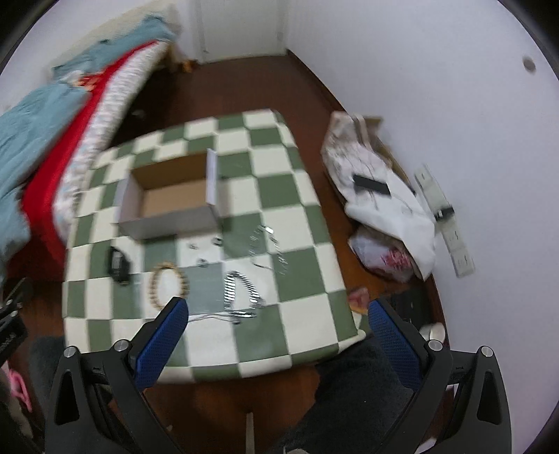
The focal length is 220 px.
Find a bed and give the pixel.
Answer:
(70, 147)

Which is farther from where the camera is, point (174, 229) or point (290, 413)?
point (290, 413)

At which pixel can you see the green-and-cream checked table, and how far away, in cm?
[304, 297], 31.9 cm

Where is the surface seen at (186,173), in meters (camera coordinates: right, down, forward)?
(-0.176, -0.123, 0.379)

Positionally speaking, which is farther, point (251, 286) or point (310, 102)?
point (310, 102)

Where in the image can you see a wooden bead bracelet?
(169, 285)

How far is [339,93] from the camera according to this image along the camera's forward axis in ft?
3.653

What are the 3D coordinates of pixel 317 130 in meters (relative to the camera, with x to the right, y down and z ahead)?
(0.229, -0.624, 1.134)

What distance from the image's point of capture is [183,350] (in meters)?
0.274

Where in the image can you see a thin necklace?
[269,250]

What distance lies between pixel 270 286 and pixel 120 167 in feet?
1.541

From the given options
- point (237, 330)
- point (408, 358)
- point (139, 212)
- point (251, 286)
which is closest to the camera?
point (408, 358)

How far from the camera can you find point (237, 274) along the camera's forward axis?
0.329m

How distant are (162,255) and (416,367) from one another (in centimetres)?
37.3

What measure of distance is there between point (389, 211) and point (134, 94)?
48.78 inches

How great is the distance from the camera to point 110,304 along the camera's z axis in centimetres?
28.8

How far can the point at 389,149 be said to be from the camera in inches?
33.37

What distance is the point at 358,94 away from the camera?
36.43 inches

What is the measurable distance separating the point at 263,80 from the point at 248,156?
1458mm

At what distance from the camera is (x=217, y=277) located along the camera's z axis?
32.5 centimetres

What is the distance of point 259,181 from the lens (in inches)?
15.87

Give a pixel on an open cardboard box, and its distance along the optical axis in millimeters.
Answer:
(171,195), 382 millimeters

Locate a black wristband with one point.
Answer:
[118, 266]
